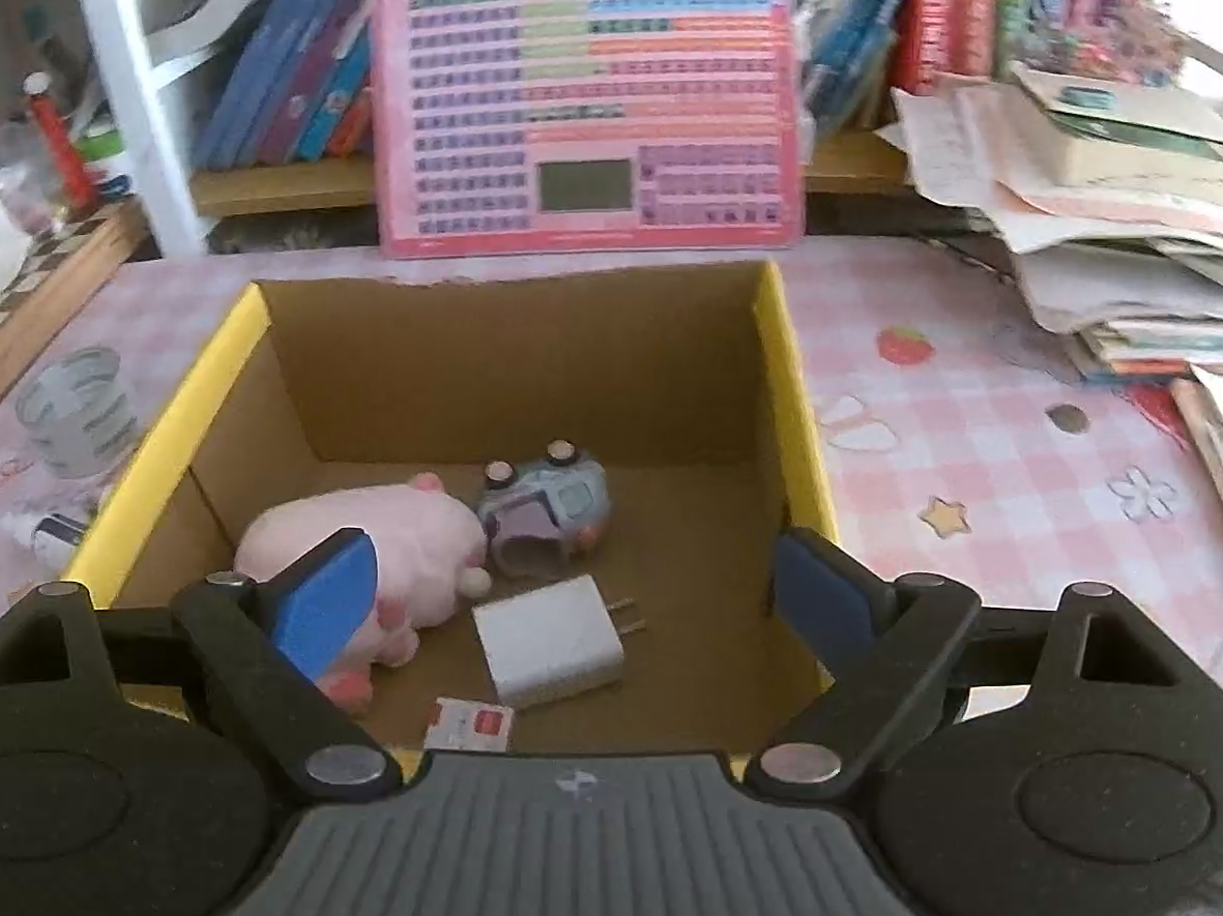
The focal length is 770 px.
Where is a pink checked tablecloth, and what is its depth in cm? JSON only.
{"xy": [961, 454], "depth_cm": 37.0}
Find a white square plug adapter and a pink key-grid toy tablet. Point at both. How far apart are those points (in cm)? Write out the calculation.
White square plug adapter: pixel (549, 651), depth ≈ 27.5 cm
Pink key-grid toy tablet: pixel (588, 108), depth ≈ 53.8 cm
Offset in the image plane ≈ 29.1 cm
Depth offset = 53.8 - 27.5 = 26.3 cm
Total distance = √(offset in the image plane² + depth offset²) = √(29.1² + 26.3²) = 39.2 cm
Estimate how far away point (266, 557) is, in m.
0.261
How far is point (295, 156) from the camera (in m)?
0.658
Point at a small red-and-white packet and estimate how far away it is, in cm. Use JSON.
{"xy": [474, 726], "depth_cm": 26.5}
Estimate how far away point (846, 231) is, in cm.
57.5
